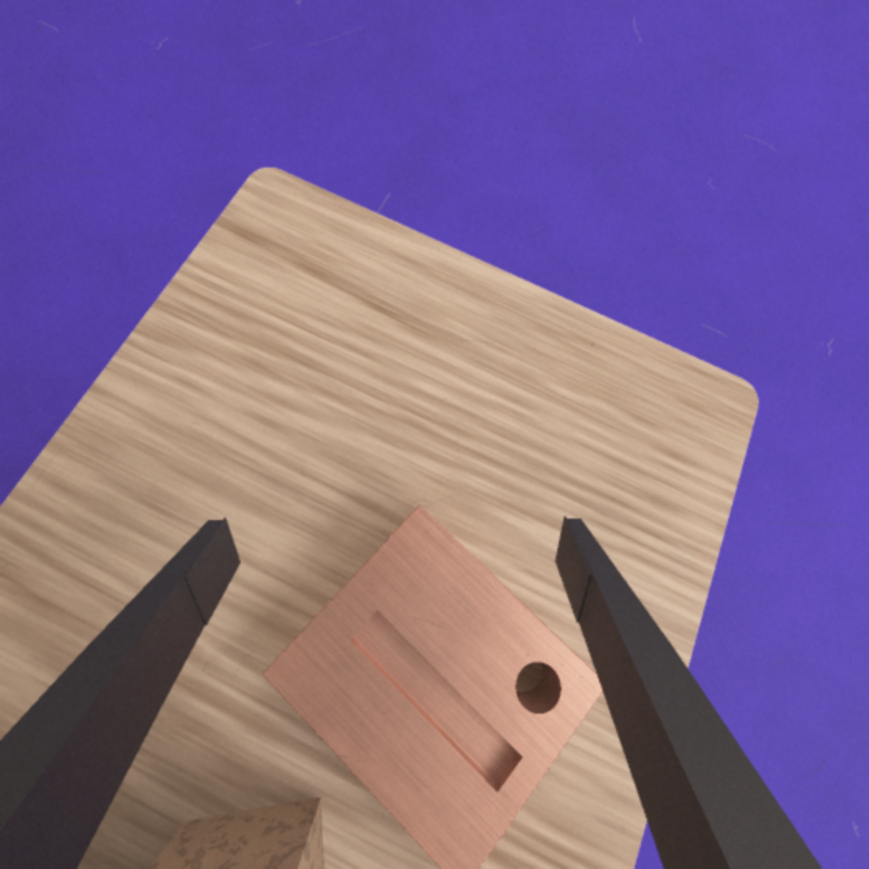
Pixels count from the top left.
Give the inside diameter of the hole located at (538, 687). approximately 1.6 centimeters
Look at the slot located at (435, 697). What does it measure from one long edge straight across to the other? approximately 1.3 centimeters
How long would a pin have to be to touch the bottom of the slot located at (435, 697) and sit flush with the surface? approximately 0.5 centimeters
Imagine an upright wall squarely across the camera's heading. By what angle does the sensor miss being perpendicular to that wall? approximately 14 deg
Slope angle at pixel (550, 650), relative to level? approximately 0 deg
